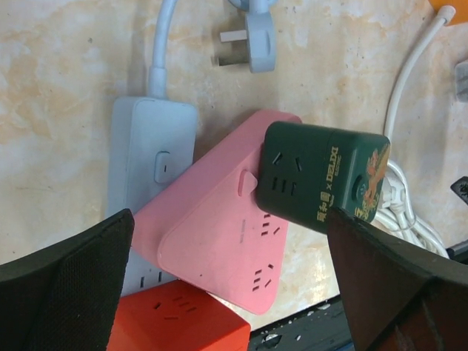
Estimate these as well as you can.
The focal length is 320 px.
For a viewer looking at a mirror reflection of this photo, which item sits on the left-hand side, the dark green socket cube near <323, 167> or the pink socket block near <206, 235>?
the dark green socket cube
A crop window is centered on the pink socket block near <206, 235>. To re-center it on the dark green socket cube near <323, 167>, which way should it slide, right or left?
right
If each object's y is its pixel distance from the top edge of the image, which is nearer zero, the pink socket block near <206, 235> or the dark green socket cube near <323, 167>?
the dark green socket cube
